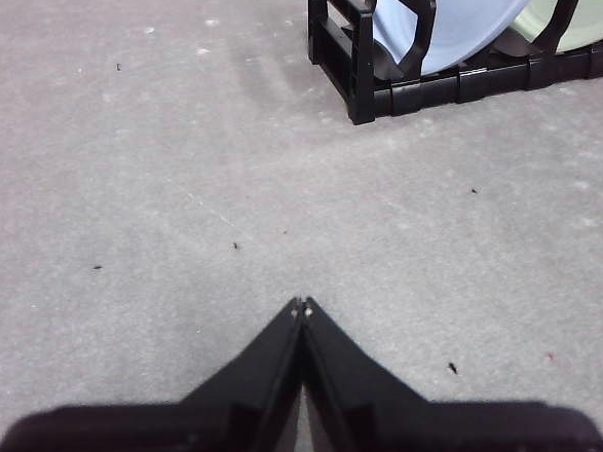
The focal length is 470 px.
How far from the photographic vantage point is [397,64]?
351mm

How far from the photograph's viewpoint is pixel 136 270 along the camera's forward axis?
24.5cm

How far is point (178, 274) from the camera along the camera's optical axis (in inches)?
9.50

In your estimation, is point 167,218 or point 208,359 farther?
point 167,218

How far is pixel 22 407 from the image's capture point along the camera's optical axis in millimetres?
193

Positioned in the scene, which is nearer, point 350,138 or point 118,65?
point 350,138

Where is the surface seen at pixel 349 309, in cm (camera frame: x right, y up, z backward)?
(2.3, -4.0, -22.3)

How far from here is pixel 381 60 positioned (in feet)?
1.174

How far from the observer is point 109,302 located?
230 millimetres

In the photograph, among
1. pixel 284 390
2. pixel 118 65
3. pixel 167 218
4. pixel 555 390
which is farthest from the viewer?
pixel 118 65

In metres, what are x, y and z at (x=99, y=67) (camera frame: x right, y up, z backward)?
(-0.181, 0.142, -0.418)

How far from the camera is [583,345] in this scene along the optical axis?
20.5 centimetres

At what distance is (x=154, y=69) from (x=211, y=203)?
0.198m

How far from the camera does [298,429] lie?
18.3cm

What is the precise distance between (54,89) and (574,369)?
0.413m

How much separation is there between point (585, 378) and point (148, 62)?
1.327 feet

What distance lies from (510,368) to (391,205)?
110 millimetres

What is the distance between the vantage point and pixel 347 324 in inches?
8.54

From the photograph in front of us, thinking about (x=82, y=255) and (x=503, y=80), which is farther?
(x=503, y=80)

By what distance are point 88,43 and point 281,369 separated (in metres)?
0.467

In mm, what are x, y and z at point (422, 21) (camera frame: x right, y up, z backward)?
(83, 141, -320)

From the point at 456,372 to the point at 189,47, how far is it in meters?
0.380

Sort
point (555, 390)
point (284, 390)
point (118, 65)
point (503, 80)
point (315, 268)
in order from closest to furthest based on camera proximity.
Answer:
1. point (284, 390)
2. point (555, 390)
3. point (315, 268)
4. point (503, 80)
5. point (118, 65)
